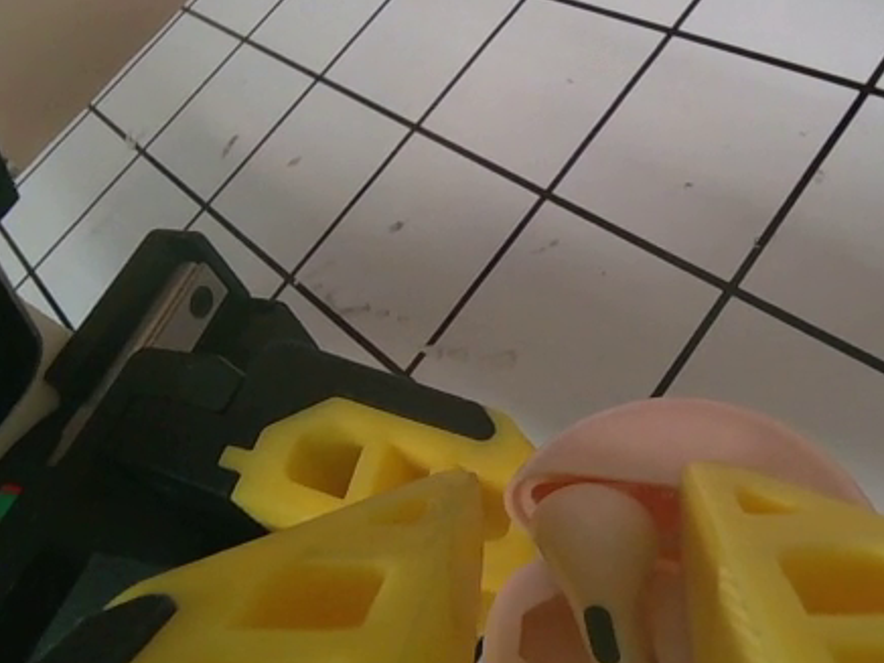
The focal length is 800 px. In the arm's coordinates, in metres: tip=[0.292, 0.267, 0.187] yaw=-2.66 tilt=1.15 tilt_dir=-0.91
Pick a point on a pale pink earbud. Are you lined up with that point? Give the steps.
Pale pink earbud: pixel (591, 591)
Spot straight below the gripper: (576, 510)
Gap right in the picture ≈ 0.001 m
Gap up in the picture ≈ -0.009 m
Picture right, in the arm's axes = (cos(yaw), sin(yaw)) = (cos(-2.66), sin(-2.66)) = (-0.886, -0.463)
Picture up, in the arm's axes = (-sin(yaw), cos(yaw)) = (0.463, -0.886)
Move = gap right · picture right + gap up · picture up = 0.001 · (-0.886, -0.463) + (-0.009) · (0.463, -0.886) = (-0.005, 0.008) m
Goal = tip + move = (0.292, 0.267) + (-0.005, 0.008) = (0.287, 0.275) m
Length of the move = √((-0.005)² + 0.008²) = 0.009 m
Lined up (within 0.02 m)? 0.009 < 0.02, so yes
